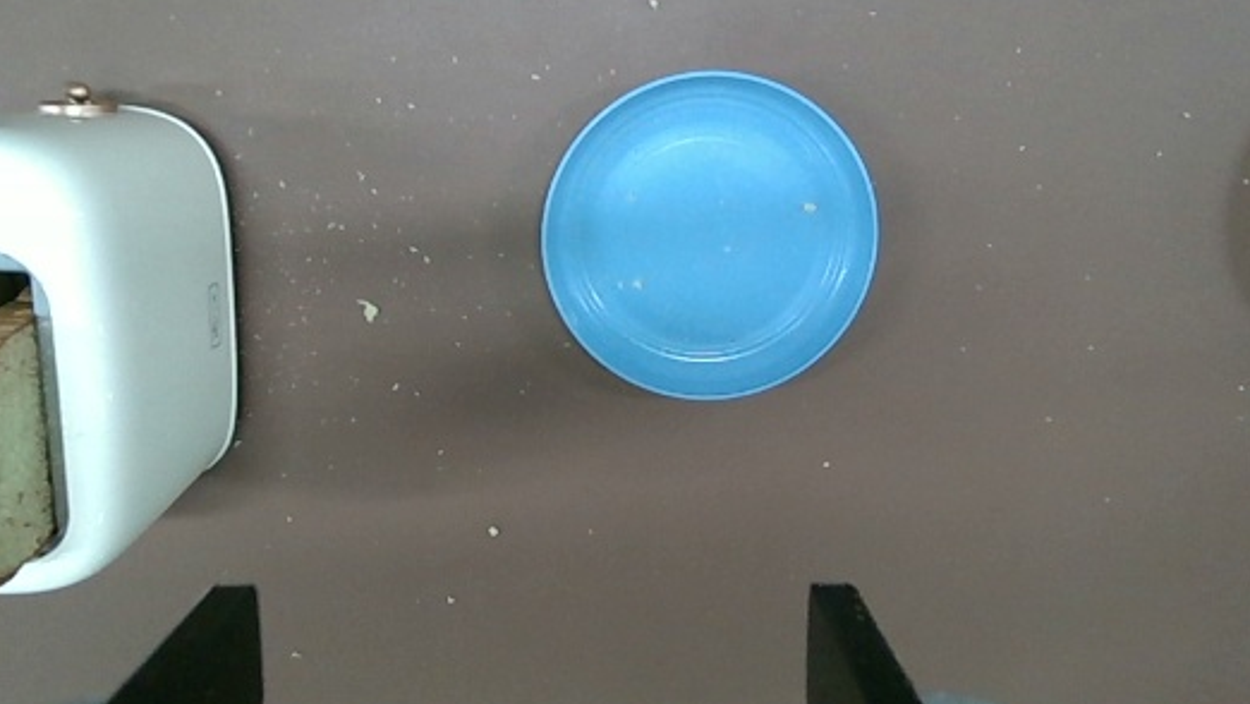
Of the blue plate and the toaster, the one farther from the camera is the blue plate.
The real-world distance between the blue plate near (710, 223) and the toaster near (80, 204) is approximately 0.34 m.
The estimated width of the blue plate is 0.20 m.
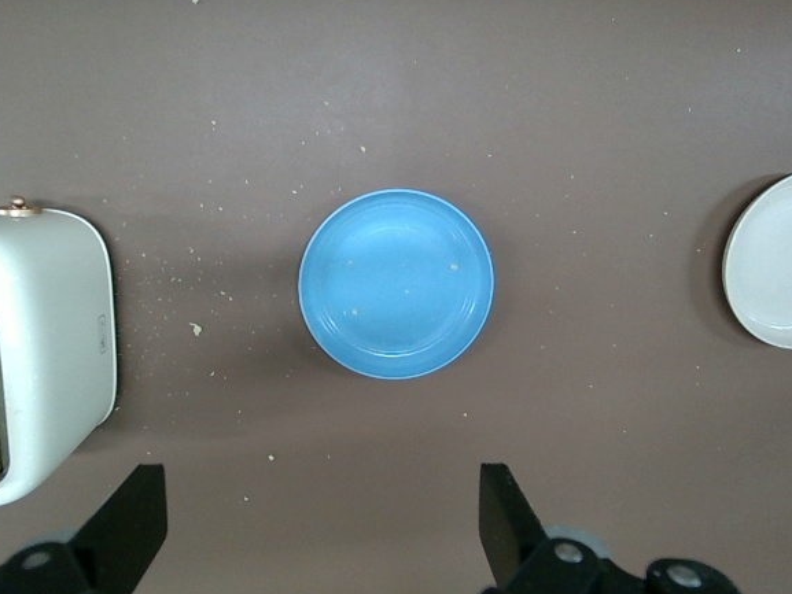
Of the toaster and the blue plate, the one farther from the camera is the blue plate.
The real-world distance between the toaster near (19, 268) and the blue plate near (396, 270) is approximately 0.33 m.
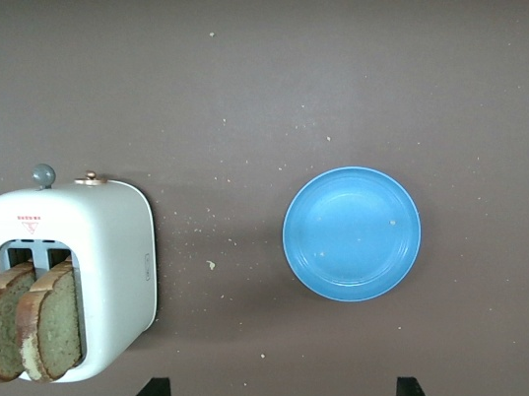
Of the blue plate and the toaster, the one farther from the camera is the blue plate.
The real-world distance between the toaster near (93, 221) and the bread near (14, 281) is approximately 0.09 m.
